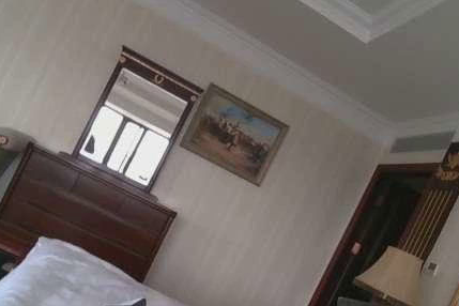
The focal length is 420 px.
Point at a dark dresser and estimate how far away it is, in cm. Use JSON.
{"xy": [58, 198], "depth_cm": 296.6}
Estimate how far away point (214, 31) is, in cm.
352.1
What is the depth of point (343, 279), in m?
3.824
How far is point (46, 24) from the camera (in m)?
3.276
